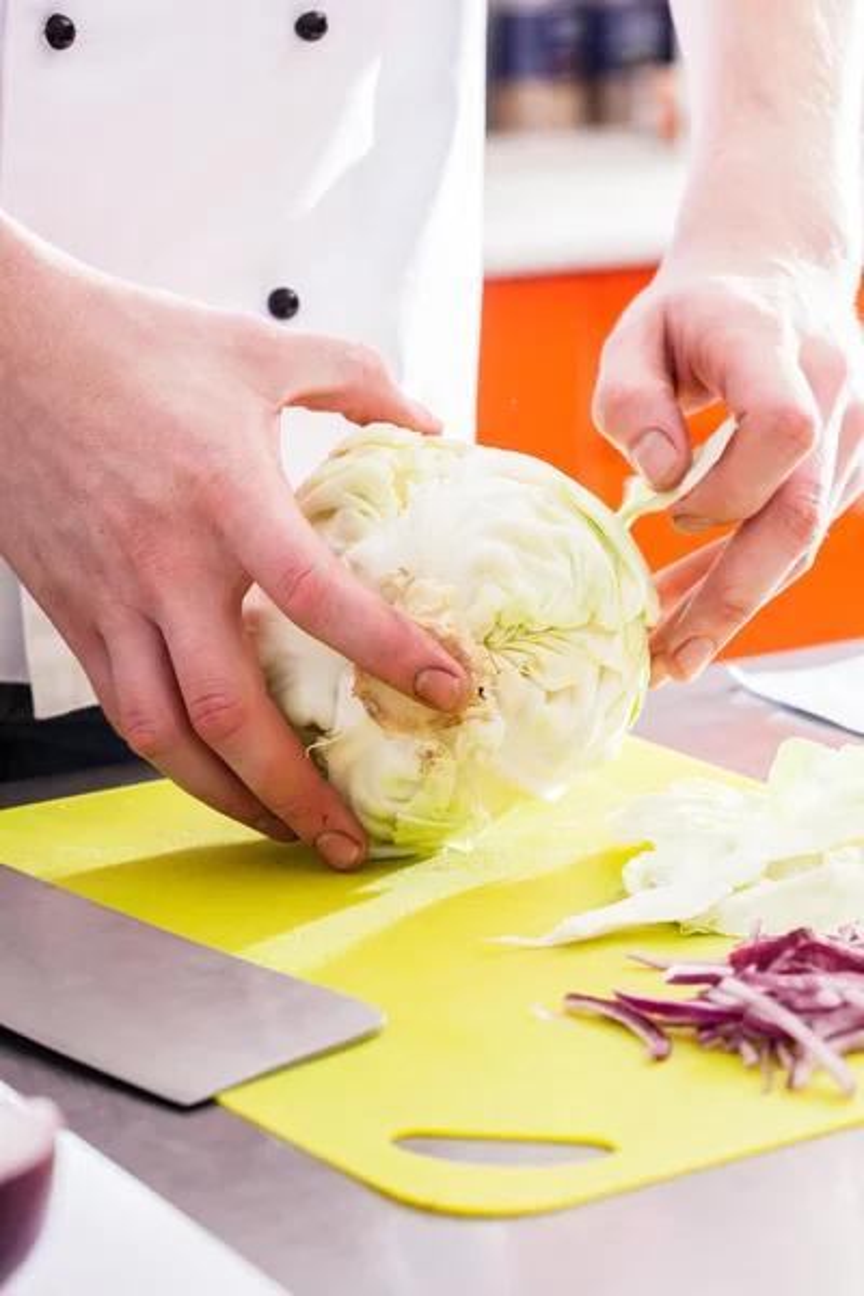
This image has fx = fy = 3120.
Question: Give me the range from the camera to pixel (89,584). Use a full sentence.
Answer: The camera is separated from pixel (89,584) by 1.34 m.

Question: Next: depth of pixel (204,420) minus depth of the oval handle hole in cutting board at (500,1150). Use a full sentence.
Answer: Seen from the camera, pixel (204,420) lies further off than the oval handle hole in cutting board at (500,1150) by about 0.21 m.

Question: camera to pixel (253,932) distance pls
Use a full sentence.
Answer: From where the picture was taken, pixel (253,932) is about 1.31 m away.

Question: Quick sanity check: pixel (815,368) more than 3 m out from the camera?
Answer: No

